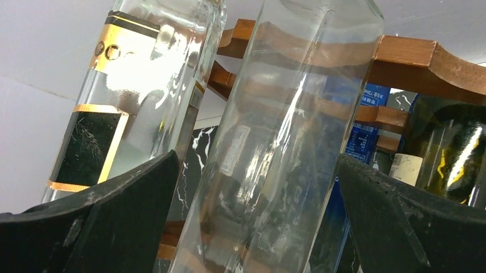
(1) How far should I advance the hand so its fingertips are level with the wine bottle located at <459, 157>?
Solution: 1.1 centimetres
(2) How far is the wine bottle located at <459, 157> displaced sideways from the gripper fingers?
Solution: Right 12.9 centimetres
